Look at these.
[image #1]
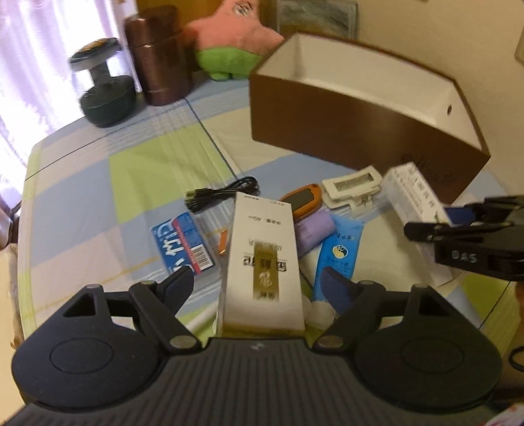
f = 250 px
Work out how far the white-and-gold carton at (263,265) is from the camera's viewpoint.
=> ~197 millimeters
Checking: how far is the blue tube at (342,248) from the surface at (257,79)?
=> ~229 millimeters
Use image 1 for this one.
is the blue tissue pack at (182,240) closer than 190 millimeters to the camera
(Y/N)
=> N
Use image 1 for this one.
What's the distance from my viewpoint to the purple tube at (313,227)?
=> ~271 millimeters
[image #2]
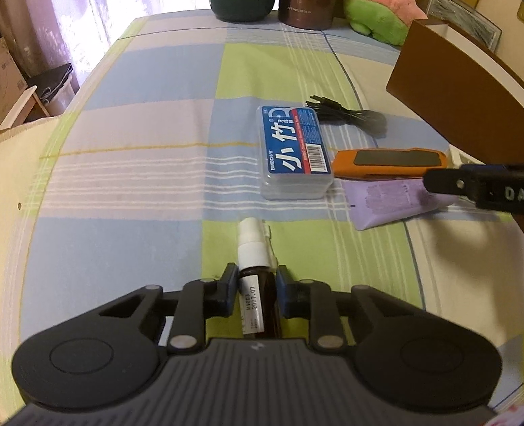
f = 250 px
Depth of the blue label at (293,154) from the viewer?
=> ~185 millimeters
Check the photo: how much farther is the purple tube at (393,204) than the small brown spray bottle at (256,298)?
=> ~65 millimeters
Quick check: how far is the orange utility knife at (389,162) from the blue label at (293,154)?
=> ~98 millimeters
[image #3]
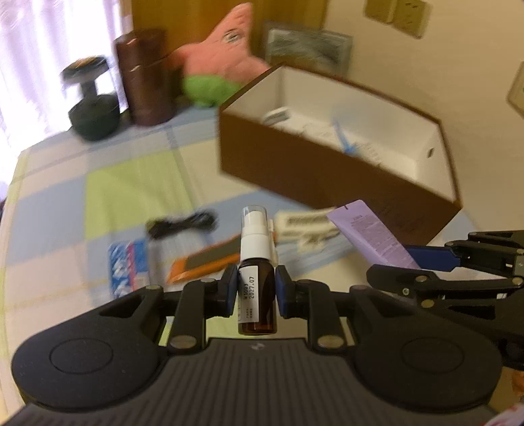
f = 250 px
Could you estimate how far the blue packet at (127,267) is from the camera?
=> ~250 millimeters
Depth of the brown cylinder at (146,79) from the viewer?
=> ~383 millimeters
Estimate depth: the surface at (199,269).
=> ~279 millimeters
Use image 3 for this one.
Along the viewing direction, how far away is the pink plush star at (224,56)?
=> ~416 millimeters
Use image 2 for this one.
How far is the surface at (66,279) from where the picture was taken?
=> ~153 millimeters
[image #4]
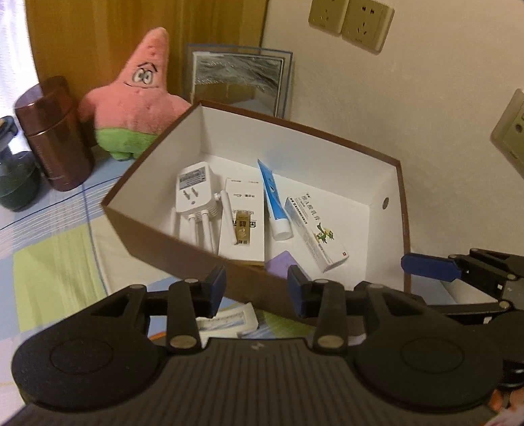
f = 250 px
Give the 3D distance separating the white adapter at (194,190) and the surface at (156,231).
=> ~130 millimeters
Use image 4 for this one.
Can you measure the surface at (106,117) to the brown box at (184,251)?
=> ~294 millimeters
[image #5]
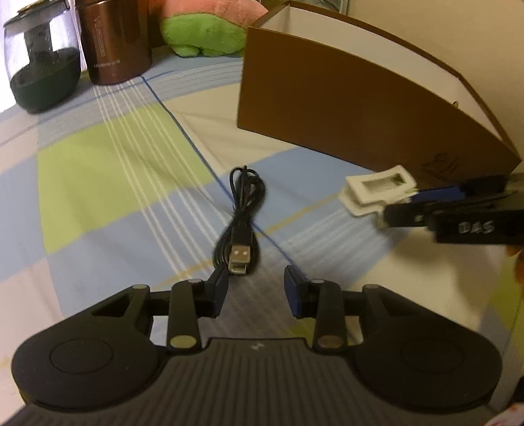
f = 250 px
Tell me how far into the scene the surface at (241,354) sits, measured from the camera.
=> ~57 millimeters
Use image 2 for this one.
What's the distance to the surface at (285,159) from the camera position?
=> ~182 millimeters
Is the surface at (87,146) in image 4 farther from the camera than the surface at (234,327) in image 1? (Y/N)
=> Y
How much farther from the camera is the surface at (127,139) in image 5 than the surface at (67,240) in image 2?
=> 65 millimeters
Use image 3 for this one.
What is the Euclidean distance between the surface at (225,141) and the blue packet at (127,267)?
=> ~209 millimeters
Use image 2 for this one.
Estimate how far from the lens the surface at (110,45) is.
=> ~1020 millimeters
